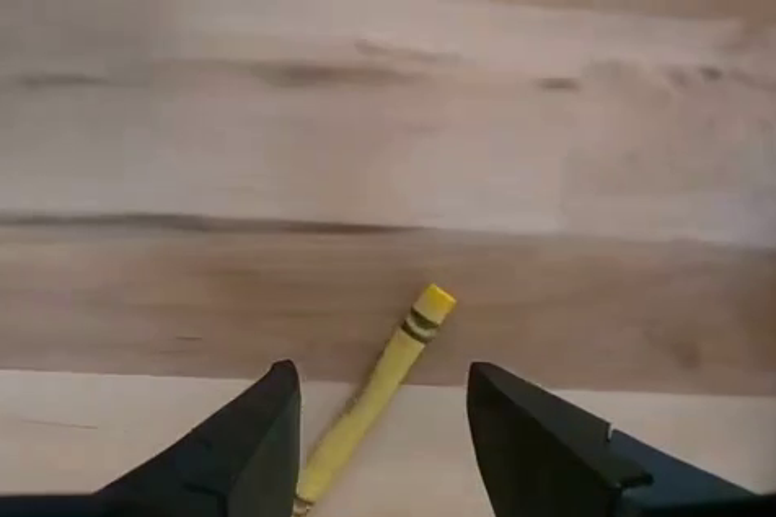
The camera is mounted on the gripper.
finger alignment to the yellow crayon = right by 0.5 inches / up by 0.1 inches
the yellow crayon ahead of fingertips along the gripper's pointing direction = 1.3 inches
